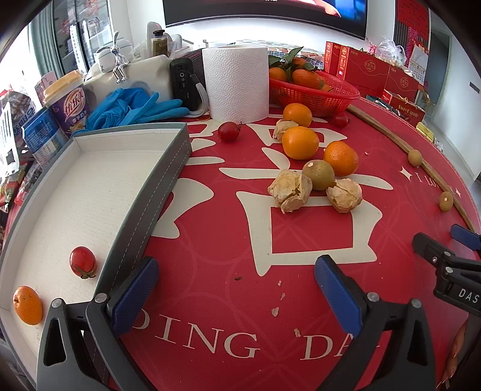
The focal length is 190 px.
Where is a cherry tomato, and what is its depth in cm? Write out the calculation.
Location: (228, 132)
Edge pixels: (217, 129), (239, 133)
Span in pixels = √((239 - 217)² + (133 - 129)²) = 22 px
Actual span ≈ 2.3 cm
Depth = focal length · actual span / span in pixels = 190 · 2.3 / 22 = 19.9 cm
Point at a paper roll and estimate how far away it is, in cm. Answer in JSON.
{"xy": [236, 71], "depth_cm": 16.3}
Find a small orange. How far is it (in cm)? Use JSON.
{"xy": [339, 155], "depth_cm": 13.9}
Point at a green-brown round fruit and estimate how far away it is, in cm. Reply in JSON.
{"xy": [319, 171], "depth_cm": 13.3}
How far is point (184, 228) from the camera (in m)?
0.13
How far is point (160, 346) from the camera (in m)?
0.08
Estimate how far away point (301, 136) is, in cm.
15.2
